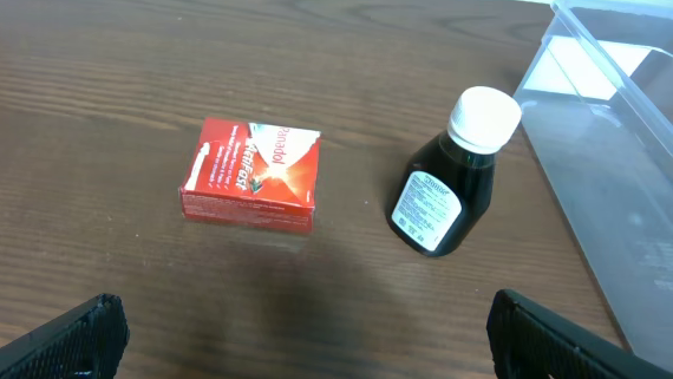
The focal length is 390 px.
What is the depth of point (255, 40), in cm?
41.6
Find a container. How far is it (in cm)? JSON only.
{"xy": [593, 97], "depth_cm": 28.2}
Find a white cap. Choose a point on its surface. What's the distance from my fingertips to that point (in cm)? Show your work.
Where the fingertips would meet: at (294, 312), depth ≈ 9.5 cm
White cap: at (485, 117), depth ≈ 18.3 cm
Forward = object depth - fingertip depth = 18.3 - 9.5 = 8.8 cm
Right of the fingertips ≈ 9.1 cm
Down from the fingertips ≈ -6.2 cm
Straight-line distance = sqrt(forward^2 + right^2 + down^2) = sqrt(8.8^2 + 9.1^2 + (-6.2)^2) = 14.1 cm
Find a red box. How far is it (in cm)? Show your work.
Location: (249, 185)
Edges: (192, 167), (315, 182)
Apparent size = sqrt((315 - 192)^2 + (182 - 167)^2) = 124 px
Physical size ≈ 8.0 cm
Distance from the camera = focal length * physical size / apparent size = 390 * 8.0 / 124 = 25.2 cm
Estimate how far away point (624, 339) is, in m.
0.230
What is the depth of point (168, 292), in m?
0.224
